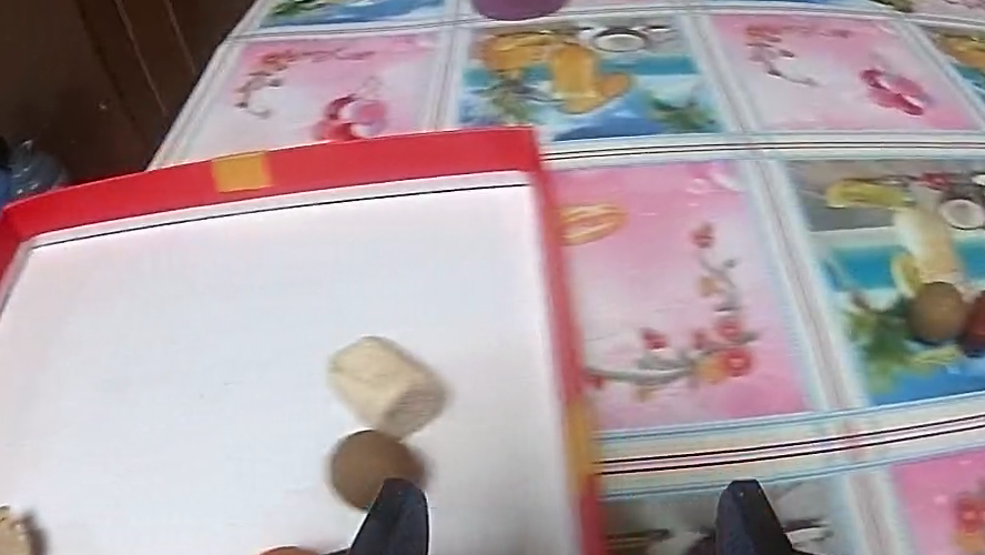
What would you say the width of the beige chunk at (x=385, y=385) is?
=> 0.023 metres.
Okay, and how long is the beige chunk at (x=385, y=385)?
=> 0.032 metres.
